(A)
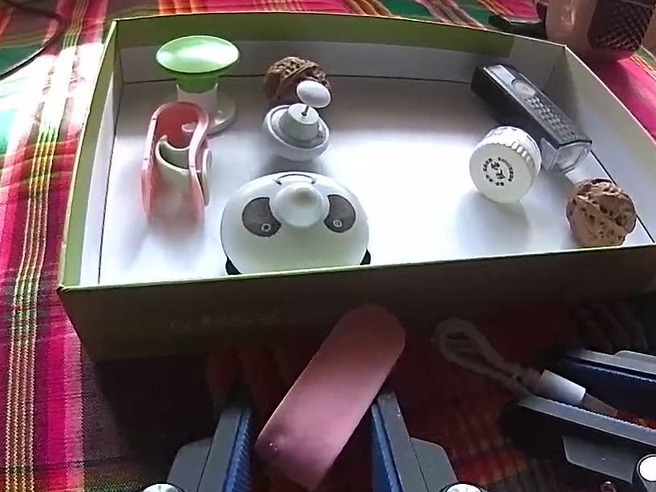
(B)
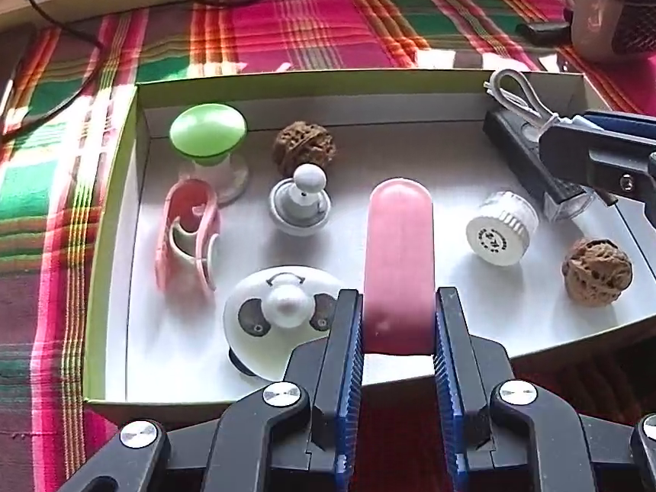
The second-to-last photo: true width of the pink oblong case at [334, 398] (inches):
0.7
